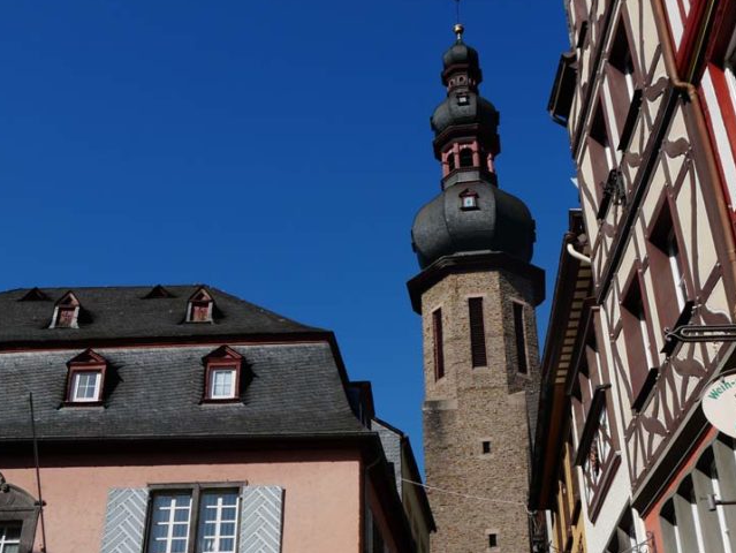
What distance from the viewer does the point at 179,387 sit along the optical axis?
60.1 feet

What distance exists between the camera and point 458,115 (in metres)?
48.7

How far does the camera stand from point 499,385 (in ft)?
127

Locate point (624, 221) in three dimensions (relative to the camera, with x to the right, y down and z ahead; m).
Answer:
(3.03, -0.64, 12.68)

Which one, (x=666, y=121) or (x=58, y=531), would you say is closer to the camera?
(x=666, y=121)

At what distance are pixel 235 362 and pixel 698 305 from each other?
1006cm

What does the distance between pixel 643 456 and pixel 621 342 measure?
1.60m

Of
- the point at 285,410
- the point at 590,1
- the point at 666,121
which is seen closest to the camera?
the point at 666,121

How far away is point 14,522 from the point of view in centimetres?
1646

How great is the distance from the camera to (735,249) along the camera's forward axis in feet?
29.5

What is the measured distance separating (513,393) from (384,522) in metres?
19.2

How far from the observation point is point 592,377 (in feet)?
52.4

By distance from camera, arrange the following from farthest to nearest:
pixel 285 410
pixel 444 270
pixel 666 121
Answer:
1. pixel 444 270
2. pixel 285 410
3. pixel 666 121

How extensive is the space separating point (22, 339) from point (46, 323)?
1284 mm

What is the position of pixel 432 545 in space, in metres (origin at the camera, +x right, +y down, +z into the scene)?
(2.12, 8.80, 35.74)

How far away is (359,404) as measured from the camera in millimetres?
19891

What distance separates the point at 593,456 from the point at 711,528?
663cm

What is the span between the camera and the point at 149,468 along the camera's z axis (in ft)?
55.2

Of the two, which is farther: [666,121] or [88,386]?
[88,386]

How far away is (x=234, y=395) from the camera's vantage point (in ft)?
58.9

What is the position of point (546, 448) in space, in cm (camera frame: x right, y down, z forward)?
(370, 357, 2243)

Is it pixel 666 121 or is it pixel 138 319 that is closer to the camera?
pixel 666 121

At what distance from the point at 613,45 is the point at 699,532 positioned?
6.13 meters
